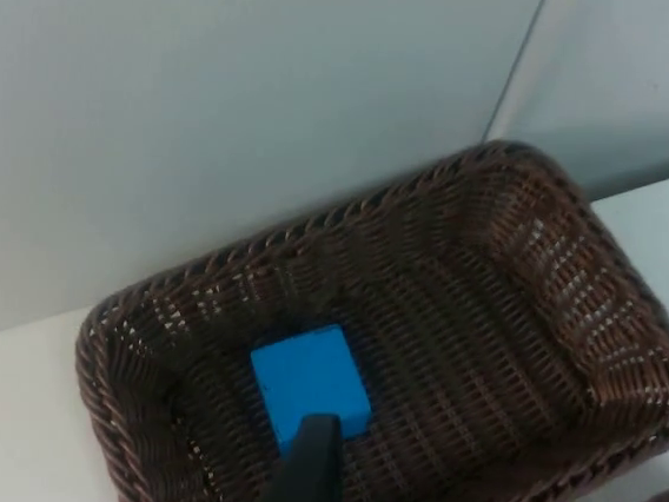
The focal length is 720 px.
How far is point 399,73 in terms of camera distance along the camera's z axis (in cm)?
34.3

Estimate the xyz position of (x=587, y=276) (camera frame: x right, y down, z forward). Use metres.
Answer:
(0.144, 0.015, 0.415)

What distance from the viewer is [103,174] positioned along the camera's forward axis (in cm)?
33.5

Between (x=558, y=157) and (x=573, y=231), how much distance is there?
0.091 metres

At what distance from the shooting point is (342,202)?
0.439 metres

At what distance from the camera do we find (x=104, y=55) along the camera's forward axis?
27.1 cm

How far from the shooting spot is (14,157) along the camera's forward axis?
304 mm

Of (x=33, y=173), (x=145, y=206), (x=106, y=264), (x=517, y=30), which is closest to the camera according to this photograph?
(x=33, y=173)

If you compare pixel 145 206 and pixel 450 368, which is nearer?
pixel 145 206

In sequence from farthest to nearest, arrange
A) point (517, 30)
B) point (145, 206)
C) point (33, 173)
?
point (145, 206)
point (517, 30)
point (33, 173)

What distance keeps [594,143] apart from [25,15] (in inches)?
14.58

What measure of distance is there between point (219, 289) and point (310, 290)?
5.8 cm

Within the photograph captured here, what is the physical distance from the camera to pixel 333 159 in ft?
1.288

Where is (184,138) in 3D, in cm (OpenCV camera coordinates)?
(-6.8, -5.1, 33.1)

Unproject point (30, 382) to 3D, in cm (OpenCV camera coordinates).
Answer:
(-18.0, 7.8, 42.9)

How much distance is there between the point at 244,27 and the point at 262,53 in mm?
18

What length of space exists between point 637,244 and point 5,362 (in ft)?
1.343

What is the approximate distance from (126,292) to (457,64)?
0.667 ft

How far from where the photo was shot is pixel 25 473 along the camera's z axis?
16.04 inches

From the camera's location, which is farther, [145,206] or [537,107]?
[537,107]

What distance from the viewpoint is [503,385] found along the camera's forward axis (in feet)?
1.389

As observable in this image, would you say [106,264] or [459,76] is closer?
[459,76]

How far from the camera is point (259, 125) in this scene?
0.341 m
